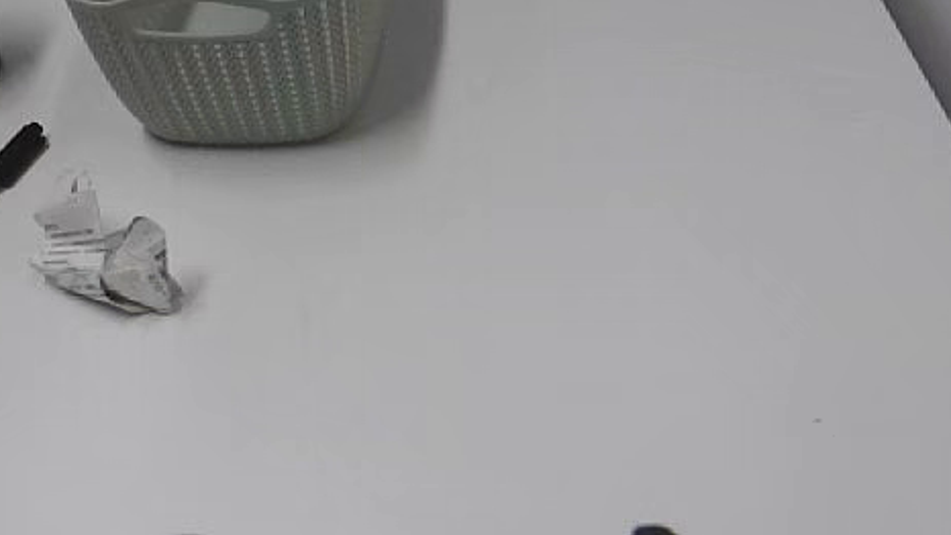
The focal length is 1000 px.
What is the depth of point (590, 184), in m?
0.499
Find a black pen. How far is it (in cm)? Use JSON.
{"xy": [29, 141], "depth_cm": 54.2}
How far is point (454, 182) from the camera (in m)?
0.507
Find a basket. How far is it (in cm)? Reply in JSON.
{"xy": [225, 43], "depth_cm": 47.1}
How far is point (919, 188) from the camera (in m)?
0.481
